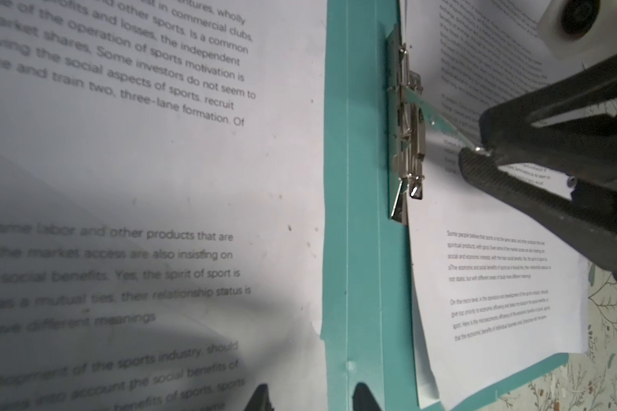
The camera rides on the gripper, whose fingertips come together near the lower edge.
[INFO] the metal clip at [408, 134] distance from viewpoint: 0.149 m.
[INFO] end effector lateral offset to the metal clip at [408, 134]: Right 0.054 m.
[INFO] Up/down (gripper camera) from the tool axis to the metal clip at [408, 134]: Up.
